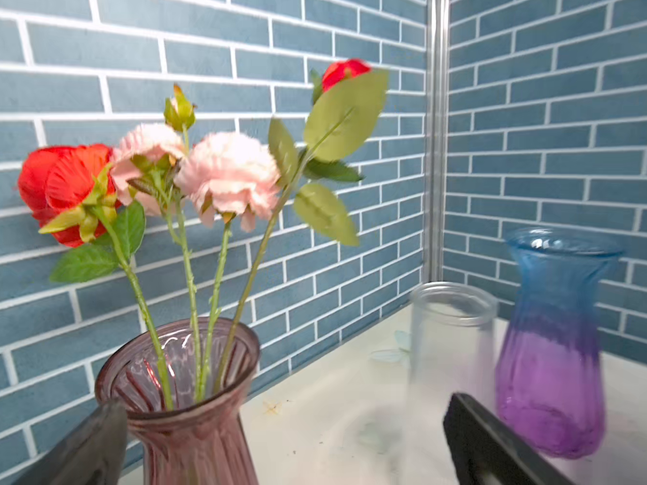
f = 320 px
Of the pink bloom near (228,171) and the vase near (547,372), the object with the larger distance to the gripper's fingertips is the vase.
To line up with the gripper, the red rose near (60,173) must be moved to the right in this image.
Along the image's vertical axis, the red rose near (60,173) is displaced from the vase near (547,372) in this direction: up.
